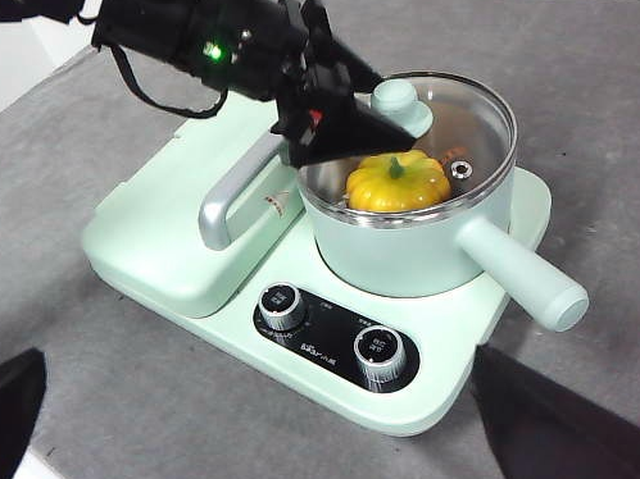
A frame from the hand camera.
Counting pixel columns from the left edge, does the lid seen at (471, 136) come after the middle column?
yes
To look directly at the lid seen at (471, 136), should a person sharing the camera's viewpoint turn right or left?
right
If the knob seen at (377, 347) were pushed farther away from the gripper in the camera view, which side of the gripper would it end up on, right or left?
right
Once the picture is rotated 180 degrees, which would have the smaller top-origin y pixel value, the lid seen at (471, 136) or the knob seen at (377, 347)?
the knob
